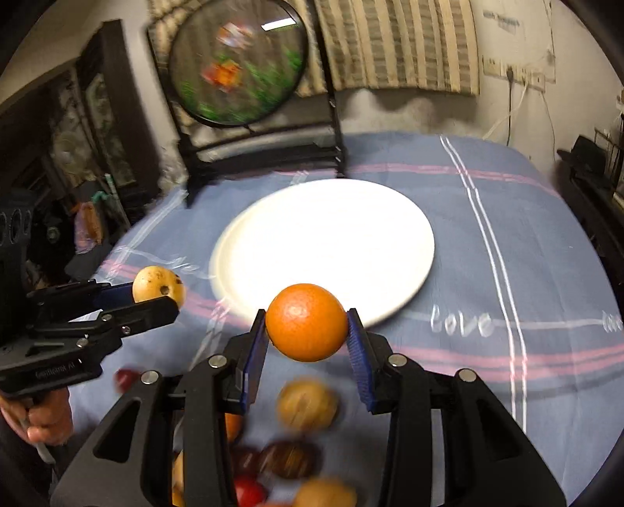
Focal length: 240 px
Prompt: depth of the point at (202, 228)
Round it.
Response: 38cm

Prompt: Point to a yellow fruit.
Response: (158, 288)

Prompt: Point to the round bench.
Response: not visible

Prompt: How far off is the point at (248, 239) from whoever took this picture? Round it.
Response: 32cm

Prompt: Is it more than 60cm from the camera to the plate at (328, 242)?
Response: no

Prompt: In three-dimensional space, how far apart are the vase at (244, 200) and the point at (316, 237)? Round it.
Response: vase not visible

